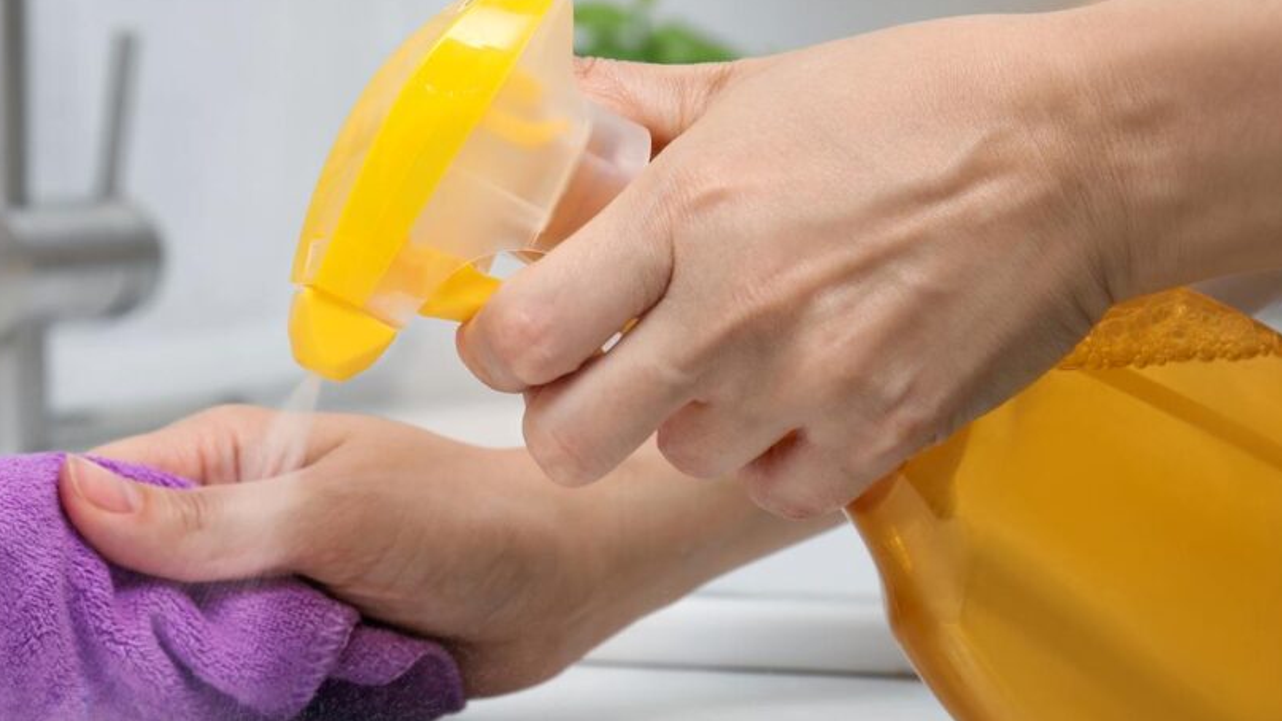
### What's the depth to the yellow spray nozzle located at (450, 173)?
666 millimeters

### Measure how much further back the white sink located at (701, 628) is relative to point (992, 92).
181 millimeters

### Of point (726, 450) and the stainless steel faucet, which sits deeper in the scene?
the stainless steel faucet

### What's the distance to point (521, 10) from the camera position?
674 millimeters

### Tell me if point (1279, 647) is nearer to the camera than 300 millimeters. Write 1 for yes and 0 for no.
0

### Using depth, how far is the stainless steel faucet located at (104, 231) from the white sink located at (701, 628)?
359 millimeters

### How far do you reckon point (1279, 647) is from the yellow spray nozzle located at (450, 173)?
225 millimeters

### Compute the norm of the vector from point (521, 10) to point (726, 450).
104 millimeters

